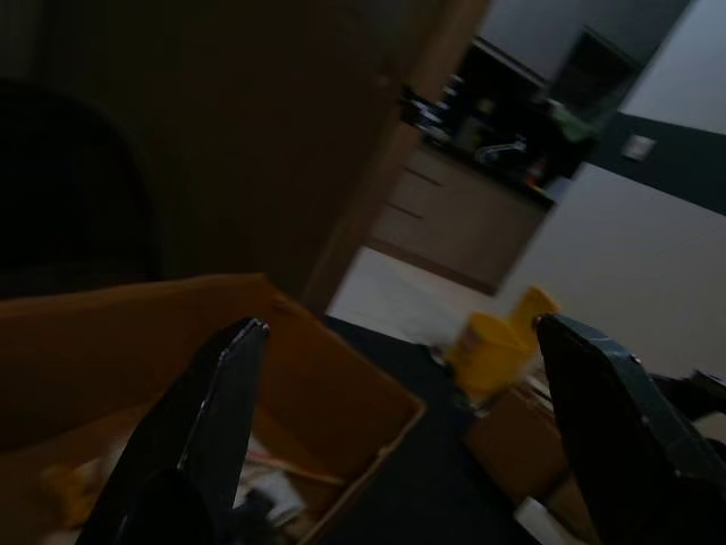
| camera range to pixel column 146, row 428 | 2.8 inches |
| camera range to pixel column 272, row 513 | 18.2 inches |
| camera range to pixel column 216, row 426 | 3.0 inches |
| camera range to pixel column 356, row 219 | 30.5 inches |
